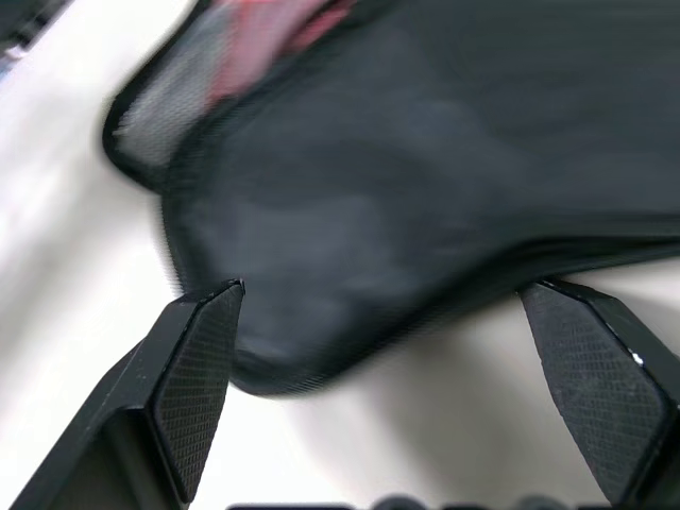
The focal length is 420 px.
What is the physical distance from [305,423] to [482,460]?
4.6cm

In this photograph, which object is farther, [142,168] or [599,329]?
[142,168]

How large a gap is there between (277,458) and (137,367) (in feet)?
0.210

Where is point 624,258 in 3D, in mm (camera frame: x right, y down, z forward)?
(68, 1, 98)

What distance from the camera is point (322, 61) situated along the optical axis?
0.176 metres

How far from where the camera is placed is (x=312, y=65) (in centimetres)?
17.8

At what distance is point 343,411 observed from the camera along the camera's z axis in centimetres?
11.2

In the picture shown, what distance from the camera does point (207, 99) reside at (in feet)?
0.681

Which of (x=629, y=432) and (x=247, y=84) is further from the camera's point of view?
(x=247, y=84)

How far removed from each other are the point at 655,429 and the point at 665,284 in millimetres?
49

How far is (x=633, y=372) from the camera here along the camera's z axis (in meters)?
0.064

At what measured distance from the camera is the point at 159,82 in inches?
9.24

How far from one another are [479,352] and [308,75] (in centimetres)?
13.3

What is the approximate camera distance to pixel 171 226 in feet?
0.583

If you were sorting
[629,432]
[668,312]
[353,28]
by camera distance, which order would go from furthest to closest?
[353,28] → [668,312] → [629,432]

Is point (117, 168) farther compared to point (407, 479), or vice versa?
point (117, 168)

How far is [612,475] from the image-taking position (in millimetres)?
69

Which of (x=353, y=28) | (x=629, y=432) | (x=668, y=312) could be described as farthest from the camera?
(x=353, y=28)

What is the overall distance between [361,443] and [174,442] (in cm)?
5.7

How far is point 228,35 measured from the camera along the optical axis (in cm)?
22.1

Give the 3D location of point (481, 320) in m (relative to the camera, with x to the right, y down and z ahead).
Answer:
(0.037, 0.017, 0.106)

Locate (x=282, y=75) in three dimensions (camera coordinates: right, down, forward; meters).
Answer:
(-0.023, -0.080, 0.186)

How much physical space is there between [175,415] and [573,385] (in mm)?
72
